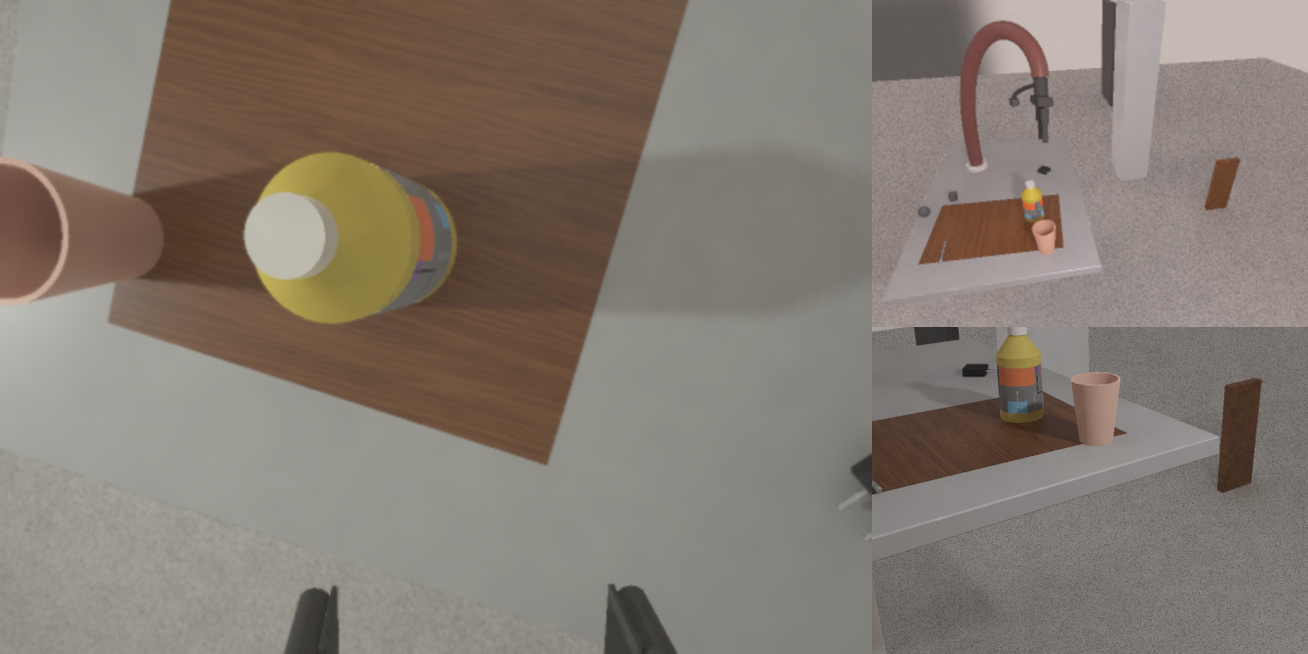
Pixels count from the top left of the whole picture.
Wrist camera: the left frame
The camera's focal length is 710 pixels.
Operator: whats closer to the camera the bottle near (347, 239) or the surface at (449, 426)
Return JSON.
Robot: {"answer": "bottle near (347, 239)"}
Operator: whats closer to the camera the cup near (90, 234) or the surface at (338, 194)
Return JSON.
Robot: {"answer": "surface at (338, 194)"}
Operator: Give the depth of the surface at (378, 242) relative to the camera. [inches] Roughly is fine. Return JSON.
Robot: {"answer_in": 11}
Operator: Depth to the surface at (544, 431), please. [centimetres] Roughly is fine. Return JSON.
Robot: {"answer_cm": 38}
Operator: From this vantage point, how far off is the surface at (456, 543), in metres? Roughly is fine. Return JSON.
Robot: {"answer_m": 0.40}
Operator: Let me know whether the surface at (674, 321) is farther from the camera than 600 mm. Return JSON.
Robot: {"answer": false}
